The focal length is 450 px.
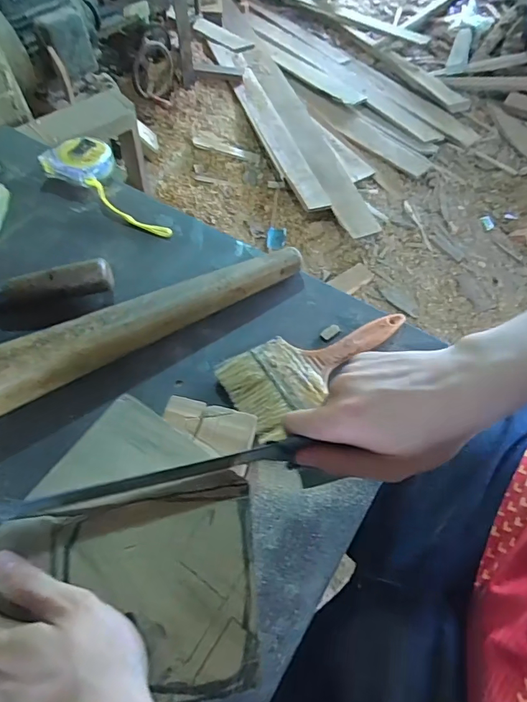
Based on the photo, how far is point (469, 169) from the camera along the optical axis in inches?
74.12

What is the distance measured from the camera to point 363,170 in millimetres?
1807

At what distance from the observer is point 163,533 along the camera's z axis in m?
0.285

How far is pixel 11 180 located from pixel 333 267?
1136mm

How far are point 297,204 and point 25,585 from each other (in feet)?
5.359

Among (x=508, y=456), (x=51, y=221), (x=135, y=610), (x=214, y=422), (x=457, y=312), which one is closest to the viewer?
(x=135, y=610)

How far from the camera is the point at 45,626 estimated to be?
23.1 centimetres

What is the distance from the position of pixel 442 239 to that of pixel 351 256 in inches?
13.84

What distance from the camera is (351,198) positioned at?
1724 millimetres

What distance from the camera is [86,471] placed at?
0.304 m

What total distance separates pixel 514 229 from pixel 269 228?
2.976 ft

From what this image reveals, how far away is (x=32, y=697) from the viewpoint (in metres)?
0.213

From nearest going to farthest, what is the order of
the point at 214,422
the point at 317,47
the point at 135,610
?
the point at 135,610 → the point at 214,422 → the point at 317,47

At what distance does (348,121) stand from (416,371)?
6.626 feet

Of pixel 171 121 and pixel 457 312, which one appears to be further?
pixel 171 121

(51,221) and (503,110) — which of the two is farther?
(503,110)

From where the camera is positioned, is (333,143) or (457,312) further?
(333,143)

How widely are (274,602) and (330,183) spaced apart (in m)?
1.668

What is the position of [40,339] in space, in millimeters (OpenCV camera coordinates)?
(-187, -10, 380)

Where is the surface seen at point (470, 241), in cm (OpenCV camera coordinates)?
(75.1, -39.7, 164.0)

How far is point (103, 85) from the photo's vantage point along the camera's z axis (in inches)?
52.04

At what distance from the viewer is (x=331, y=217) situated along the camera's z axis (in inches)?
65.91

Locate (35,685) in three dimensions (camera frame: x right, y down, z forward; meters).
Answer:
(-0.109, 0.159, 0.214)
